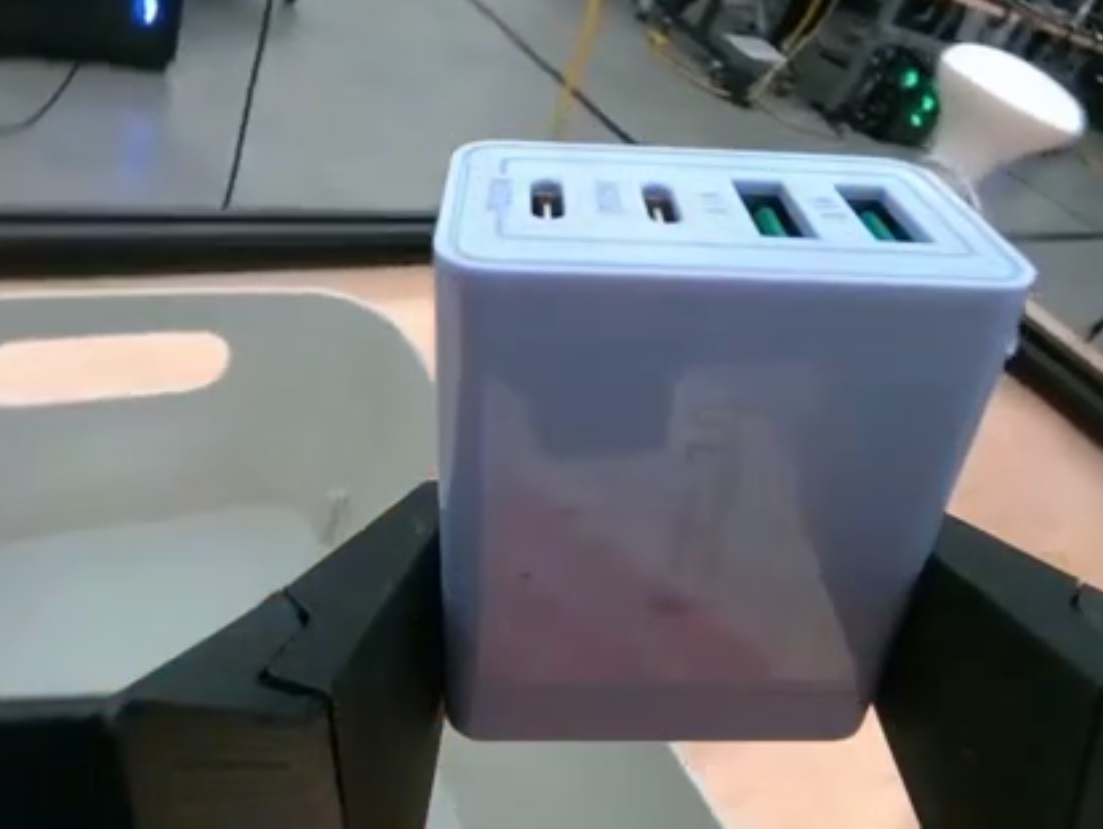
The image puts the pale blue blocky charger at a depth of 7.2 cm.
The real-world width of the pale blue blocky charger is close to 4.5 cm.
